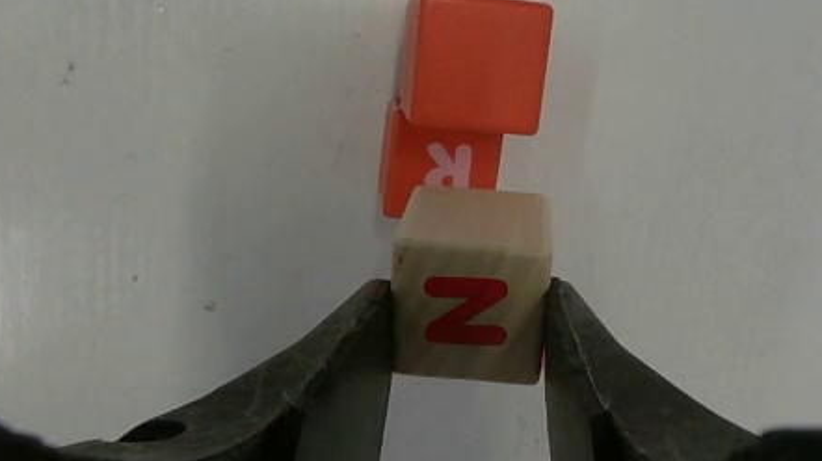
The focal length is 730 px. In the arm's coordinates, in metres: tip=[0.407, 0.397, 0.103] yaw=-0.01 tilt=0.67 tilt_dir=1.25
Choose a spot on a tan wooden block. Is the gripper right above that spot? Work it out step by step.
Tan wooden block: at (473, 250)
Spot straight below the gripper: (467, 296)
Offset right in the picture ≈ -0.001 m
Offset up in the picture ≈ 0.013 m
Picture right, in the arm's axes = (cos(yaw), sin(yaw)) = (cos(-0.01), sin(-0.01)) = (1.000, -0.010)
Picture up, in the arm's axes = (-sin(yaw), cos(yaw)) = (0.010, 1.000)
Move = offset right * picture right + offset up * picture up = -0.001 * (1.000, -0.010) + 0.013 * (0.010, 1.000) = (-0.001, 0.013) m
Goal = tip + move = (0.407, 0.397) + (-0.001, 0.013) = (0.406, 0.410) m
Distance to move = sqrt((-0.001)^2 + 0.013^2) = 0.013 m
Lined up (within 0.02 m)? 0.013 < 0.02, so yes
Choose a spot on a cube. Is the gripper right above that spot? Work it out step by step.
Cube: at (477, 49)
Spot straight below the gripper: (467, 296)
Offset right in the picture ≈ 0.008 m
Offset up in the picture ≈ 0.048 m
Picture right, in the arm's axes = (cos(yaw), sin(yaw)) = (cos(-0.01), sin(-0.01)) = (1.000, -0.010)
Picture up, in the arm's axes = (-sin(yaw), cos(yaw)) = (0.010, 1.000)
Move = offset right * picture right + offset up * picture up = 0.008 * (1.000, -0.010) + 0.048 * (0.010, 1.000) = (0.008, 0.048) m
Goal = tip + move = (0.407, 0.397) + (0.008, 0.048) = (0.415, 0.445) m
Distance to move = sqrt(0.008^2 + 0.048^2) = 0.049 m
Lined up (within 0.02 m)? 0.049 >= 0.02, so no
